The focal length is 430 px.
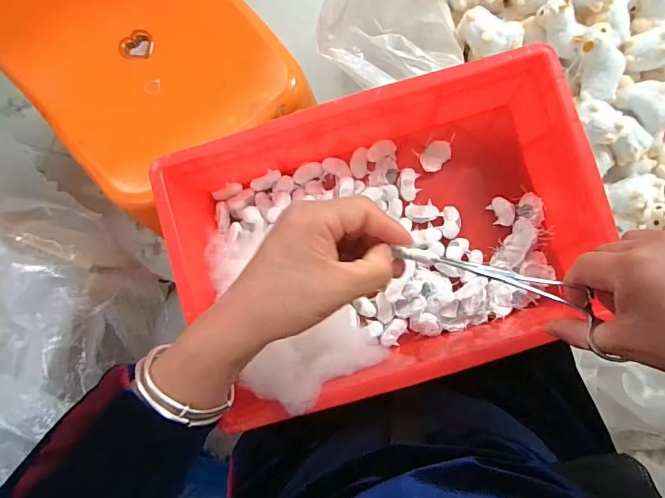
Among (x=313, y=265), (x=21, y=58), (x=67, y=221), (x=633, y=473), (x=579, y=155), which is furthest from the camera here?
(x=67, y=221)

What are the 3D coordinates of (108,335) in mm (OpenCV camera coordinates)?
(-293, 115, 600)

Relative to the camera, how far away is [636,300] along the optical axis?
226 millimetres

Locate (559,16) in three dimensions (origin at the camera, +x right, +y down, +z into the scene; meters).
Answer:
(0.396, -0.405, 0.710)

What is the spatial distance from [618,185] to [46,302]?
0.933 meters

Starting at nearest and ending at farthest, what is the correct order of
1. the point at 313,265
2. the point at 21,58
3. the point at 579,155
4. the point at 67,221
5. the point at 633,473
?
the point at 313,265, the point at 579,155, the point at 633,473, the point at 21,58, the point at 67,221

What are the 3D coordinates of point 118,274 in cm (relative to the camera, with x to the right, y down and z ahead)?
(-30.2, 3.7, 64.6)

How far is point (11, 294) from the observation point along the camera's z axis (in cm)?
56.3

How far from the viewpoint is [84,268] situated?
24.25 inches

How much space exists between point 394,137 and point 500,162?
116mm

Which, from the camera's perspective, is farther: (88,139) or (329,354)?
(88,139)

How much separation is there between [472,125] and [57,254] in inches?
22.17

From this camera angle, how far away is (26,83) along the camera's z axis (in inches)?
24.43

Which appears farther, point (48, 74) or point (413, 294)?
point (48, 74)

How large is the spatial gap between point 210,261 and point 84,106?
383 millimetres

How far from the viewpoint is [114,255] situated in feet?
2.202

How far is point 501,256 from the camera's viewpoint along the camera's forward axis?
0.418m

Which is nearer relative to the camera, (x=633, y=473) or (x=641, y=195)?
(x=633, y=473)

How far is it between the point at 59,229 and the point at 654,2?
1.061 meters

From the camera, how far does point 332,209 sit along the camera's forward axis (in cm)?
27.4

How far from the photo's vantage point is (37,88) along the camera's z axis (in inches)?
24.57

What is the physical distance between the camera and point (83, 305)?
1.949 feet

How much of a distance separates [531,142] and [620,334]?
240 millimetres
